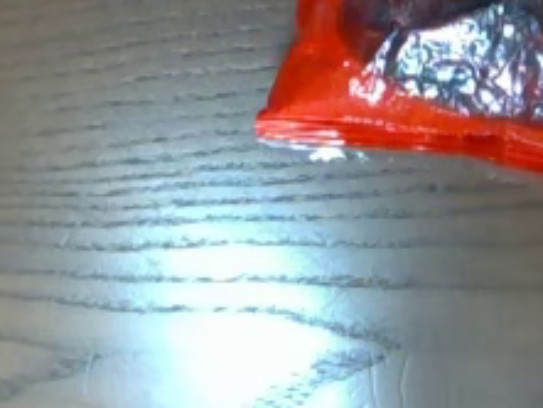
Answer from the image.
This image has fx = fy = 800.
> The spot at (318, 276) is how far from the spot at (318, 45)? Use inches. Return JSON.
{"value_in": 2.8}
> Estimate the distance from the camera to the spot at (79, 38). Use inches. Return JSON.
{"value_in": 8.2}
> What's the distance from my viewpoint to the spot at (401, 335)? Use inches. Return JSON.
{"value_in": 9.0}
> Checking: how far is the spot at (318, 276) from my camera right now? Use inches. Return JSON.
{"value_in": 8.9}
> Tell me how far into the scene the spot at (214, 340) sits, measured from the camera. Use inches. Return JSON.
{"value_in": 9.3}
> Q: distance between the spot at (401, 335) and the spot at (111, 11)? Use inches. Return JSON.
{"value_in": 4.6}
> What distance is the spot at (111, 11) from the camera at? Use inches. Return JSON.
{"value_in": 8.1}
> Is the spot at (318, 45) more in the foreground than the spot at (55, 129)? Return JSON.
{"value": true}
